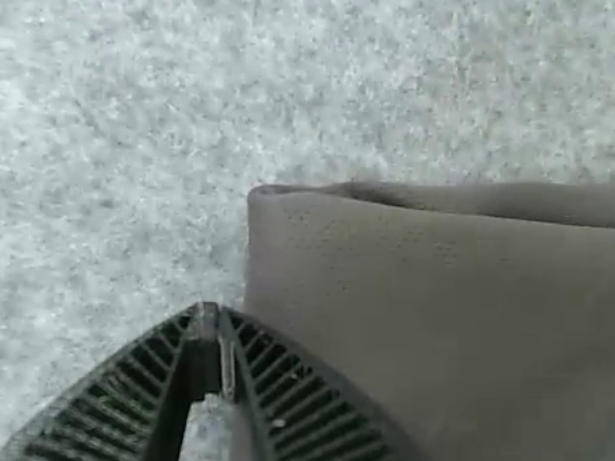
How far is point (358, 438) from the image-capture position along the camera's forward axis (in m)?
0.089

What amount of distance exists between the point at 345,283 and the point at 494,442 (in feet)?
0.171

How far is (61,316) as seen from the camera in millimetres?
133

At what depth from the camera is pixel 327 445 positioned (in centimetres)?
8.8

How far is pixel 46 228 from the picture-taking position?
133 mm

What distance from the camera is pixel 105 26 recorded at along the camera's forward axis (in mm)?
135

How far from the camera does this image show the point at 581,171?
0.513 feet

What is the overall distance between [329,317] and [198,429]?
0.128 ft

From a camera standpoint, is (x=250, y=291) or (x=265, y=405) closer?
(x=265, y=405)

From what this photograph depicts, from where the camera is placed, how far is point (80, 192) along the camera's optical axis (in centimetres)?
13.4

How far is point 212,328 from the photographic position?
11.8cm

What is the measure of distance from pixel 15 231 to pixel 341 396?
82mm

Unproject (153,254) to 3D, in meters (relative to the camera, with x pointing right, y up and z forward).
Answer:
(-0.035, -0.005, 0.137)

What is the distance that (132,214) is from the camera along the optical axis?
0.447 feet

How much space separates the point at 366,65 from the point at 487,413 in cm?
8.6

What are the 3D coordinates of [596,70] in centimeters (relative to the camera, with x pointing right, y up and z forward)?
(7.0, 3.9, 15.8)

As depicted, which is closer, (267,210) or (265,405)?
(265,405)

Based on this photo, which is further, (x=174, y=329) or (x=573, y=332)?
(x=573, y=332)

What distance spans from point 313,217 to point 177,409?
0.051 metres

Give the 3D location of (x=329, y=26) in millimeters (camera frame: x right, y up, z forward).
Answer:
(5, 48, 145)

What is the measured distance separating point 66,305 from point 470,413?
0.314 feet
